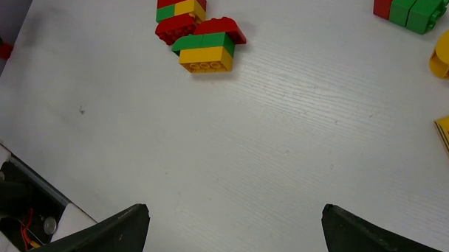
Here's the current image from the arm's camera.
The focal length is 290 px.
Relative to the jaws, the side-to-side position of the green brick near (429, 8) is 18.3 centimetres to the right.
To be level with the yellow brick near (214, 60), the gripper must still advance 25.7 centimetres.
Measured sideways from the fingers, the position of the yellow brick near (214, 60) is 2.6 centimetres to the left.
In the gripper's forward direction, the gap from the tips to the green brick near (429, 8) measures 21.2 centimetres.
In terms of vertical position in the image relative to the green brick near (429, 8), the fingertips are further down.
